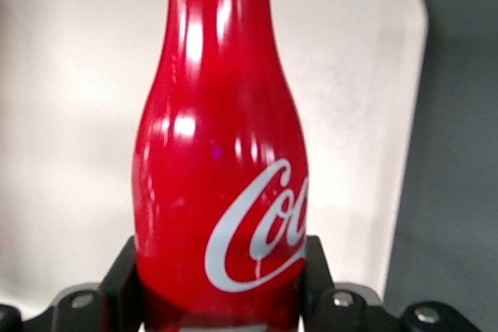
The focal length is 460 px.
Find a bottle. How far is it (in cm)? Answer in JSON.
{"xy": [219, 162], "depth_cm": 10.5}
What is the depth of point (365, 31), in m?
0.263
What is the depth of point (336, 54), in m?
0.268
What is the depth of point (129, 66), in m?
0.300
